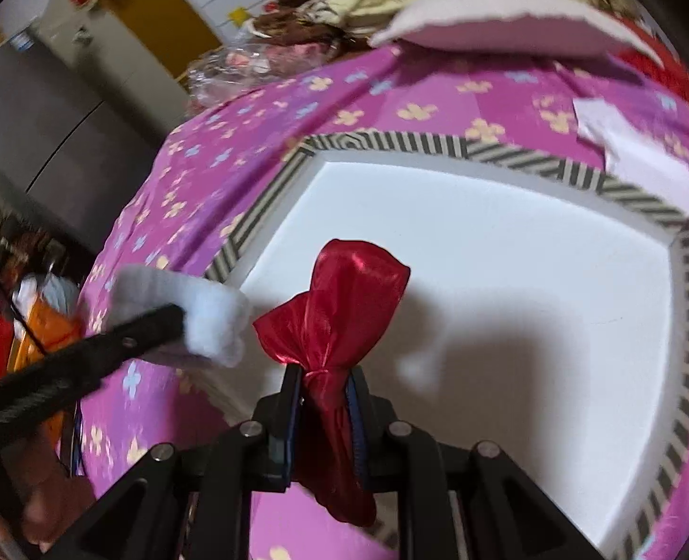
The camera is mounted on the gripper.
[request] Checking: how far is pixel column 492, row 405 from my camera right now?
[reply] 12 centimetres.
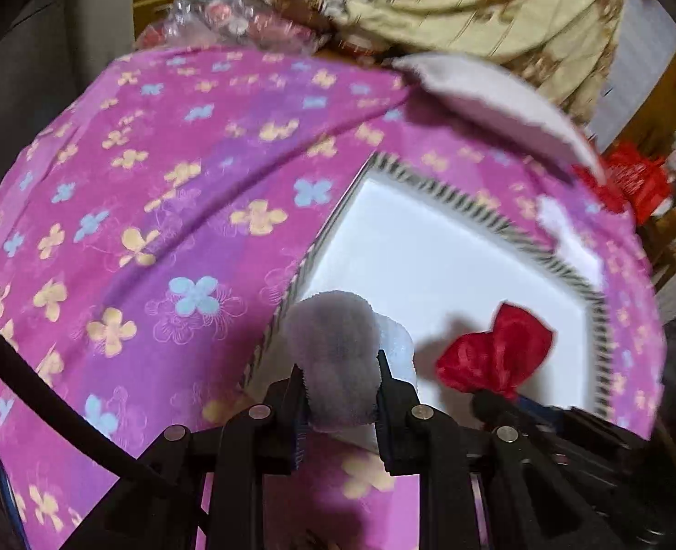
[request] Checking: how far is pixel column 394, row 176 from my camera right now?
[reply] 26 centimetres.
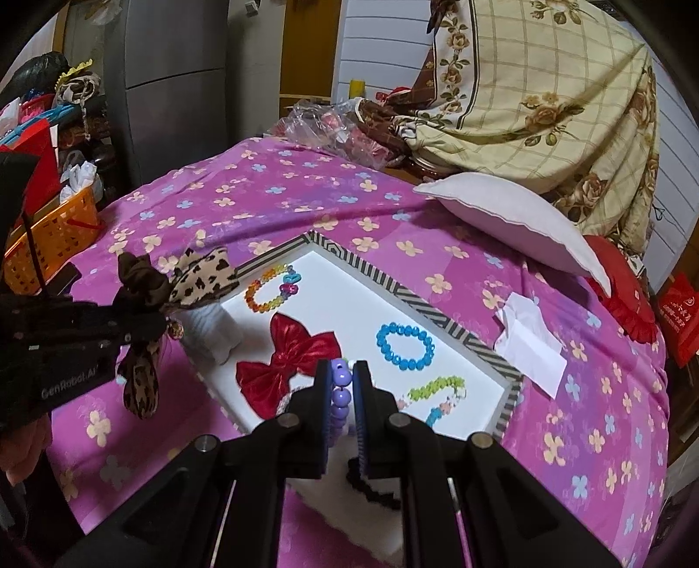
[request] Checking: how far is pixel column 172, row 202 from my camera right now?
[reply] 48 centimetres.
